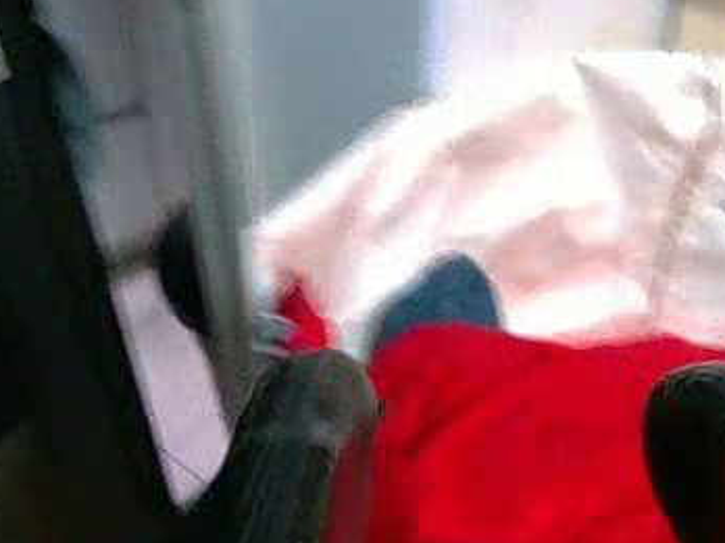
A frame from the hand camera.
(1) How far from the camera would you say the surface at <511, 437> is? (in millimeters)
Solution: 314
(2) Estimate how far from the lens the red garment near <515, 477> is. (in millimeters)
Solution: 301
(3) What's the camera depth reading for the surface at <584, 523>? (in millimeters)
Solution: 280
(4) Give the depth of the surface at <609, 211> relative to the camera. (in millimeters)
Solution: 479
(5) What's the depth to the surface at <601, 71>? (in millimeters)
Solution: 432
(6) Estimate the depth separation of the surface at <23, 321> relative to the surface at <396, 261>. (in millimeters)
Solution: 131
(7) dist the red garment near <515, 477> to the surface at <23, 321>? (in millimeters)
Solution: 357
